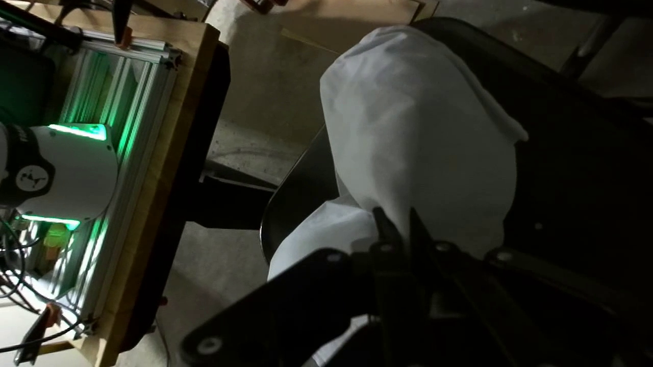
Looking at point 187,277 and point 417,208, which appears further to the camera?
point 187,277

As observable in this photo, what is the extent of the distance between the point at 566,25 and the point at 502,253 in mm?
1266

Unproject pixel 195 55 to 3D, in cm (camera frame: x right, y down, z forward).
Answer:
(-22.1, -21.6, 62.0)

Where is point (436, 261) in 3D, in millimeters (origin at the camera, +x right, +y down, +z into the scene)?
(35, 24, 120)

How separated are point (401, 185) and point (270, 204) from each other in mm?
380

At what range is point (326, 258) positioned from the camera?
0.118m

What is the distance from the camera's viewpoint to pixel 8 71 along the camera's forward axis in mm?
696

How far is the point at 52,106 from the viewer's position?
75.5 centimetres

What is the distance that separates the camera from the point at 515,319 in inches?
3.36

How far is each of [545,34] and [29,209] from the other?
1.321m

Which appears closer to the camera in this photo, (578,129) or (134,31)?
(578,129)

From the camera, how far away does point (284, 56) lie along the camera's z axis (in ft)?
5.232

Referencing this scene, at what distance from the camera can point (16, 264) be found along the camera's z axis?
71.5 centimetres

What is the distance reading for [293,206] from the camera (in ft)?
1.679

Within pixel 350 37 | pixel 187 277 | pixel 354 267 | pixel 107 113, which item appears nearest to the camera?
pixel 354 267

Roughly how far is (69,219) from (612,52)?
4.378ft

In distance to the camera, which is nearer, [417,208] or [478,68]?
[417,208]

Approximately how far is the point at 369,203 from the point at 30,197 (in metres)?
0.564

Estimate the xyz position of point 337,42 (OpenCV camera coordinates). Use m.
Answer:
(0.033, -0.565, 1.468)

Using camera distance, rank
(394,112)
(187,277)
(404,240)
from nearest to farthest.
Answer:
(404,240) → (394,112) → (187,277)

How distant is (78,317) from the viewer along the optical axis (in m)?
0.621

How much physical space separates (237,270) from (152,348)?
62.3 centimetres

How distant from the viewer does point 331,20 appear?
1.499 meters
